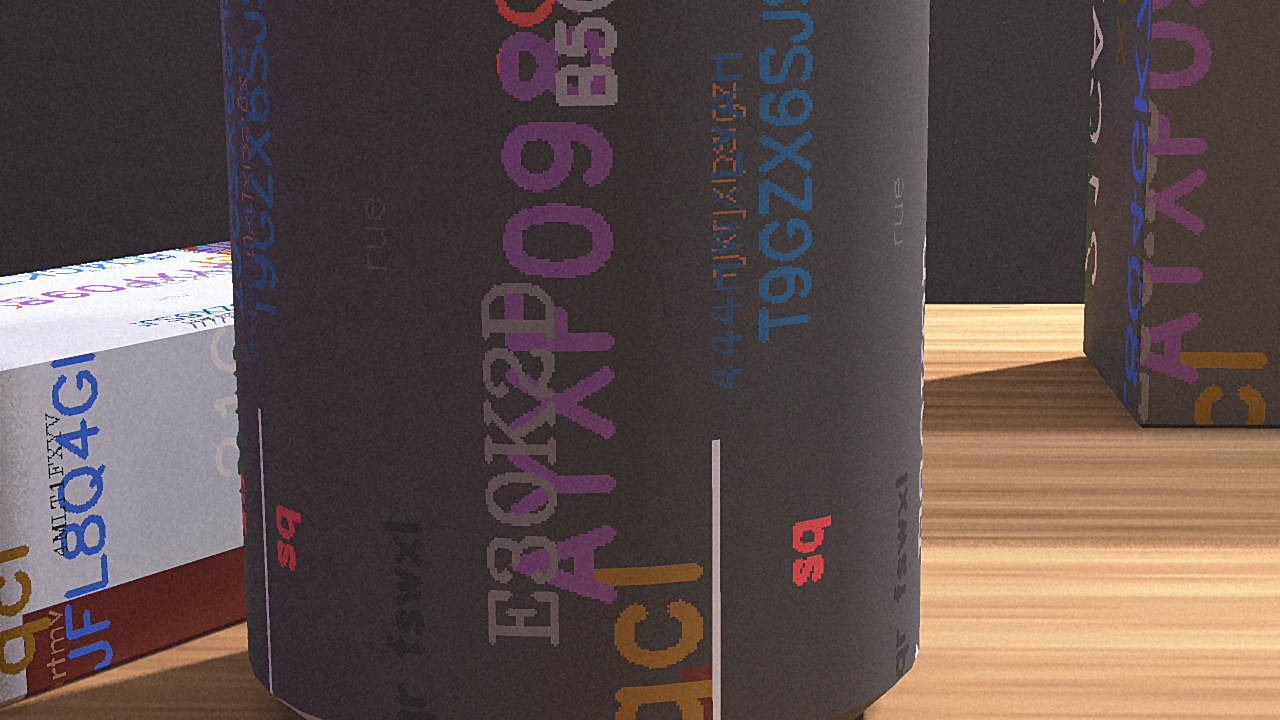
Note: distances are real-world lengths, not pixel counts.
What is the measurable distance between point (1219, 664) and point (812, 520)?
6.5cm

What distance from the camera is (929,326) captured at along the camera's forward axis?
462 millimetres

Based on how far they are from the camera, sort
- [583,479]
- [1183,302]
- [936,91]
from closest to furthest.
[583,479] < [1183,302] < [936,91]

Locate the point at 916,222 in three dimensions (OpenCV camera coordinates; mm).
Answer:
(27, -14, 219)

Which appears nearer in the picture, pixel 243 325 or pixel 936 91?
pixel 243 325

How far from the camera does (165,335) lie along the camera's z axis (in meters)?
0.250

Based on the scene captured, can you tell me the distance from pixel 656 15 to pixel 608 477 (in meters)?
0.042

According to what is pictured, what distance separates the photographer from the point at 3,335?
0.812 ft

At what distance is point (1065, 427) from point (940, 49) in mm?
426

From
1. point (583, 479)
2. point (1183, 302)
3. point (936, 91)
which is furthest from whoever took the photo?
point (936, 91)

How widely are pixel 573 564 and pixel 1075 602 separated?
0.092 metres

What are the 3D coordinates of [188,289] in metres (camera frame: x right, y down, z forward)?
(-0.057, -0.009, 0.279)

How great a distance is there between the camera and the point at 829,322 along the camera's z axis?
0.206m

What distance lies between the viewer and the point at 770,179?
0.200 metres

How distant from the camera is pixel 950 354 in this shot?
1.414 feet

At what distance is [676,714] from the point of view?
0.674 feet

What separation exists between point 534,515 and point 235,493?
72 mm

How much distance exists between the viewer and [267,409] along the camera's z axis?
21.5 cm

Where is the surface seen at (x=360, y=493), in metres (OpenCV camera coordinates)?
(-0.026, 0.012, 0.206)

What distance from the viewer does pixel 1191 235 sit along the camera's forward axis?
35.8cm

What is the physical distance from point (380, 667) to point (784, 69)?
0.221ft

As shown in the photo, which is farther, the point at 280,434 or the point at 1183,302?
the point at 1183,302
